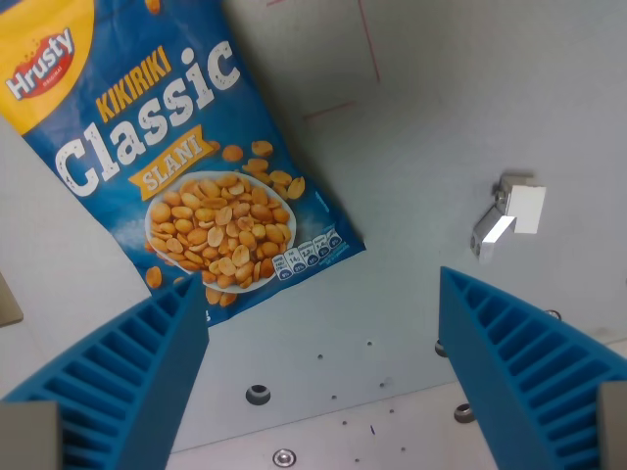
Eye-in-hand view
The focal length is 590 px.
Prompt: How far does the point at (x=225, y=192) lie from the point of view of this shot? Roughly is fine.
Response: 352 mm

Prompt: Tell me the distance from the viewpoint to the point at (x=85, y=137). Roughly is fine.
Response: 337 mm

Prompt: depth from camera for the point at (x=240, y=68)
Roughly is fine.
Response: 315 mm

